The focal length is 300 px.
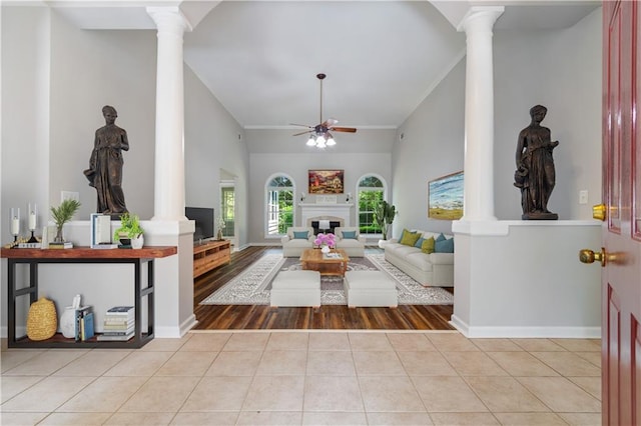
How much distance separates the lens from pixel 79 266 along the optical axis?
275 cm

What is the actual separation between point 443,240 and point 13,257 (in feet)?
16.9

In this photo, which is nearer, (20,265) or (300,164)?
(20,265)

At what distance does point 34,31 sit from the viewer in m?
2.78

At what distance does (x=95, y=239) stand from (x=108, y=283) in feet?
1.55

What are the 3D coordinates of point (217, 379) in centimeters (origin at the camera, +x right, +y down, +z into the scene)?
(-71, 115, 206)

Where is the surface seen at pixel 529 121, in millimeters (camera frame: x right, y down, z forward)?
(2762, -1212, 3973)

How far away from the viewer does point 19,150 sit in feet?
8.96

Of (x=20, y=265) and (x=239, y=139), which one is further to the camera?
(x=239, y=139)

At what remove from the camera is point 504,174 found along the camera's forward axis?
4.23m

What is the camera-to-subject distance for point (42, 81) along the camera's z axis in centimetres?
277

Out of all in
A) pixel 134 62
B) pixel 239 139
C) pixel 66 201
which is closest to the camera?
pixel 66 201

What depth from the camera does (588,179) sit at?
299cm

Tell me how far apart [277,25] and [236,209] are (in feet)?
18.5

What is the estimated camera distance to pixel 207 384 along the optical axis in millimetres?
2008

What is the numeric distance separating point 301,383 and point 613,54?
2.23m

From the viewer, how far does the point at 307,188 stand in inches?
398

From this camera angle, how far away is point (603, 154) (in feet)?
3.46

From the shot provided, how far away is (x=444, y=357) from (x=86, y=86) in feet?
14.3

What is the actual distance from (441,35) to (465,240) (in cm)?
322

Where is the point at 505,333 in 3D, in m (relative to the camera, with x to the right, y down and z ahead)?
(1.70, 1.11, 2.77)

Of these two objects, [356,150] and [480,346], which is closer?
[480,346]

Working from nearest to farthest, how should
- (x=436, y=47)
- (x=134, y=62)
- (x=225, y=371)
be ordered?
(x=225, y=371)
(x=134, y=62)
(x=436, y=47)
